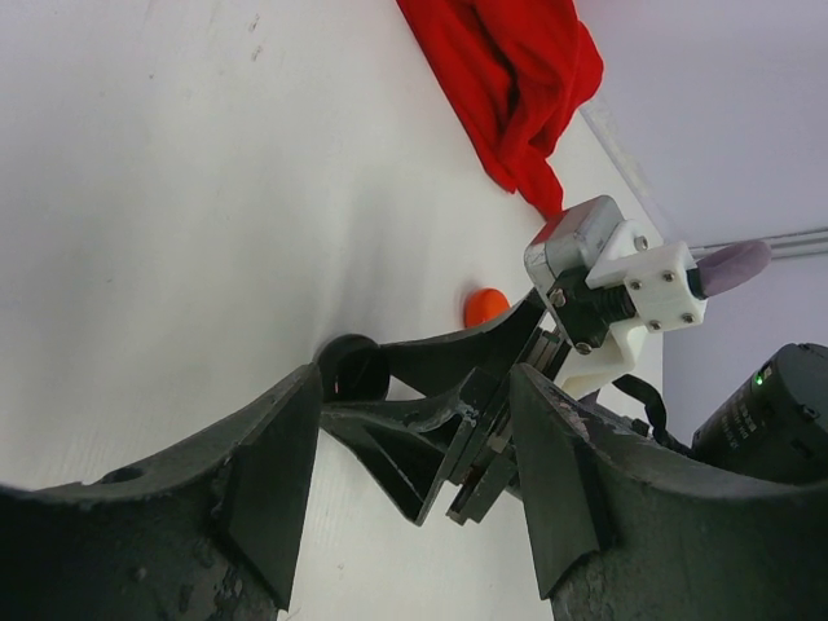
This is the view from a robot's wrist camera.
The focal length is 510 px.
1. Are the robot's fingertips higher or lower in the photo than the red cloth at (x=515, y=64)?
lower
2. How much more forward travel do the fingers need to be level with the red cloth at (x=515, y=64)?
approx. 12.3 in
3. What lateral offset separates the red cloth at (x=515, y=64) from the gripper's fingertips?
3.0 in right
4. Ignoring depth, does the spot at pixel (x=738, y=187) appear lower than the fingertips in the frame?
no
